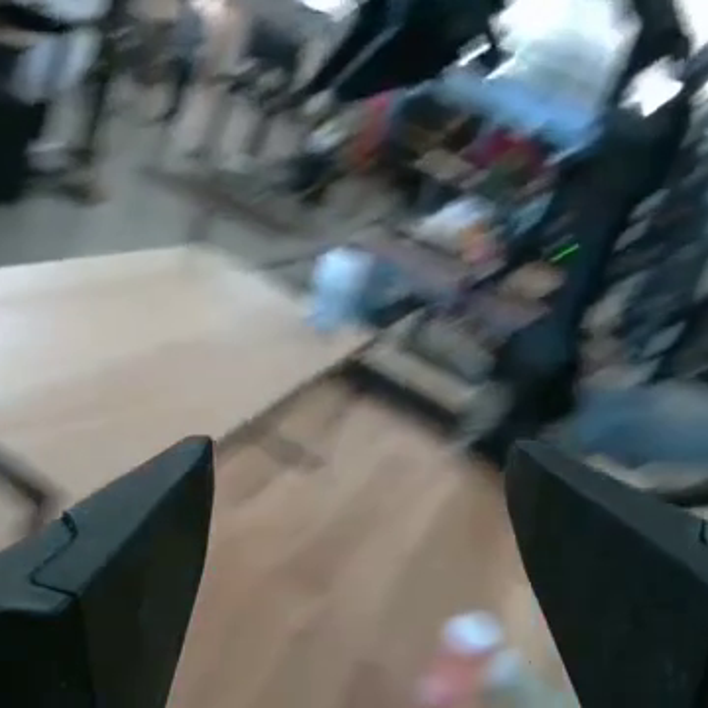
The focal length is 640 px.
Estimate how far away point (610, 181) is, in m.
0.618
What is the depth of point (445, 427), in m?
0.797
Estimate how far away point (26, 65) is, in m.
3.390
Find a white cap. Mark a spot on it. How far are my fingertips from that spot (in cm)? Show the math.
Where the fingertips would meet: at (374, 471), depth ≈ 11.0 cm
White cap: at (474, 630), depth ≈ 46.5 cm
Forward = object depth - fingertip depth = 46.5 - 11.0 = 35.5 cm
Right of the fingertips ≈ 10.7 cm
Down from the fingertips ≈ 17.9 cm
Straight-line distance = sqrt(forward^2 + right^2 + down^2) = sqrt(35.5^2 + 10.7^2 + 17.9^2) = 41.2 cm
